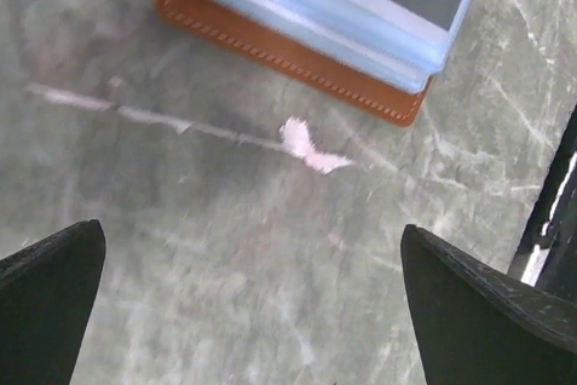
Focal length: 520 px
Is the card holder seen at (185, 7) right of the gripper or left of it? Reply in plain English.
The answer is left.
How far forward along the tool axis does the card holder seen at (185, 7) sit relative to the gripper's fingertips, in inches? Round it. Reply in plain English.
I'd say 2 inches.
